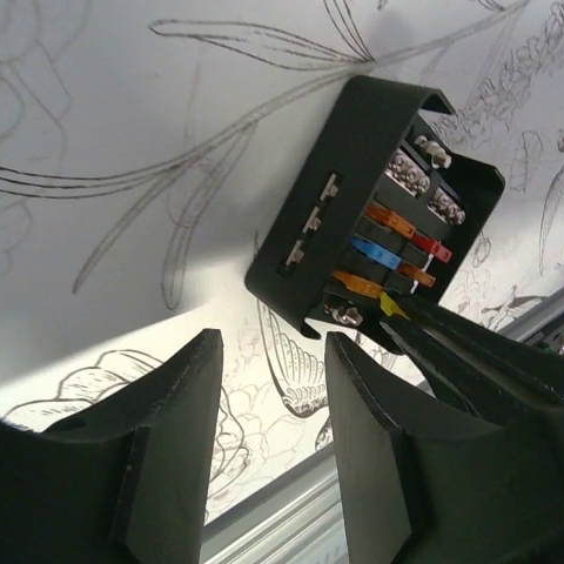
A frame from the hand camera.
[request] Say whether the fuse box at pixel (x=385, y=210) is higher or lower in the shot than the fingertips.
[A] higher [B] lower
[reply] A
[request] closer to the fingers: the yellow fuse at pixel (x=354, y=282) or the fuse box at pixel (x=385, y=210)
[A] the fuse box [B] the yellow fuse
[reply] B
